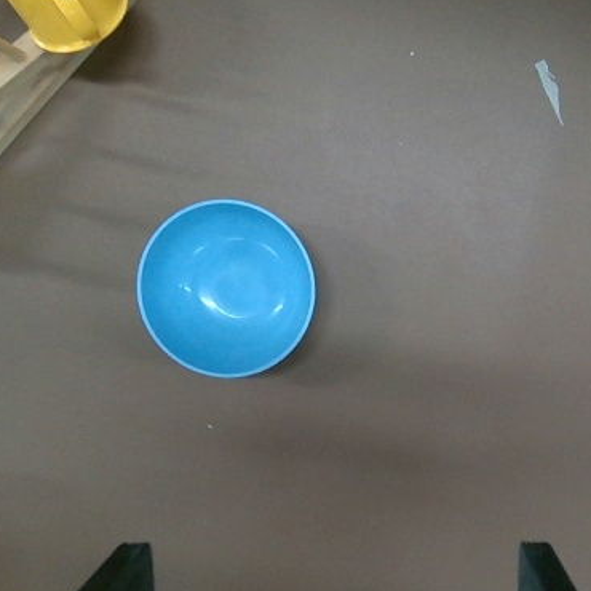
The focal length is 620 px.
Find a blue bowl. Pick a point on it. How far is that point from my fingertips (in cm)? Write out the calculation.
Where the fingertips would meet: pixel (338, 555), depth: about 16.4 cm
Blue bowl: pixel (224, 270), depth: about 49.9 cm
Forward = object depth - fingertip depth = 49.9 - 16.4 = 33.5 cm
Right of the fingertips: about -11.3 cm
Down from the fingertips: about -10.3 cm
Total distance = sqrt(forward^2 + right^2 + down^2) = sqrt(33.5^2 + (-11.3)^2 + (-10.3)^2) = 36.8 cm
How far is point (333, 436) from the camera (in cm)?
53.1
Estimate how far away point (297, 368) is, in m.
0.524
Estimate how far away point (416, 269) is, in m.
0.516
